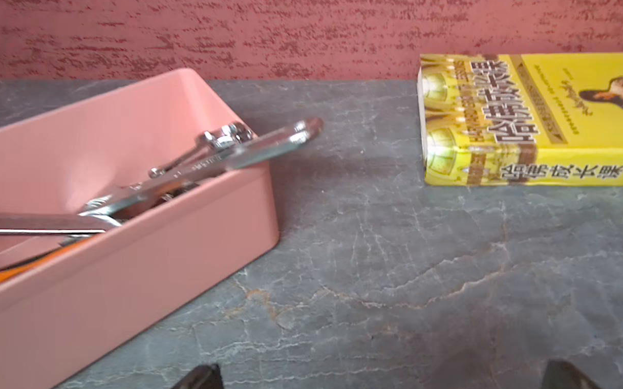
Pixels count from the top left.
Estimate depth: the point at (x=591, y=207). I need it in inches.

approximately 9.9 inches

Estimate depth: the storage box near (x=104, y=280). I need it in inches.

approximately 8.3 inches

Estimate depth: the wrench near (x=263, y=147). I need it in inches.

approximately 7.9 inches

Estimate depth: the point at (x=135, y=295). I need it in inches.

approximately 9.0 inches

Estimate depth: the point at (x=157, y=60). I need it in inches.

approximately 20.1 inches

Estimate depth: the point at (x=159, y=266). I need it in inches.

approximately 9.0 inches

